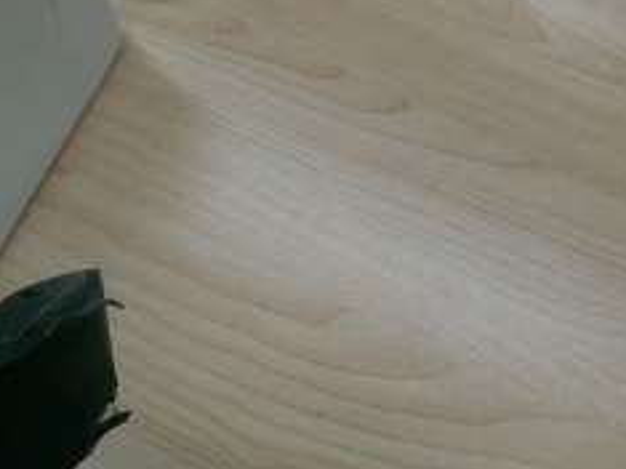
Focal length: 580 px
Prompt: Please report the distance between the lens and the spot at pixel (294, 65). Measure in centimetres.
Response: 26.5 centimetres.

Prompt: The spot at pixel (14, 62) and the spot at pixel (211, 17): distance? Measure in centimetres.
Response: 9.9 centimetres.

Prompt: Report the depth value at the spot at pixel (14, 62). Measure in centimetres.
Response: 19.7 centimetres.

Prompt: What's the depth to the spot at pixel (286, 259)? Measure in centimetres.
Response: 24.6 centimetres.

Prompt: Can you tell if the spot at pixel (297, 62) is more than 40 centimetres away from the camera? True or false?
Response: False.

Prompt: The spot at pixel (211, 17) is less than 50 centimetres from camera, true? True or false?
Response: True.

